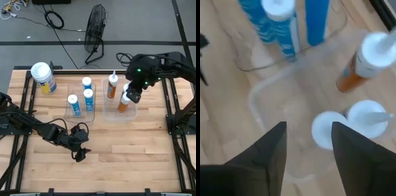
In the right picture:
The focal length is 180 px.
Relative to the camera, the white tube tops seen at (369, 117) sits at a depth of 209 millimeters.
For alignment with the white tube tops seen at (369, 117), the direction of travel is right.
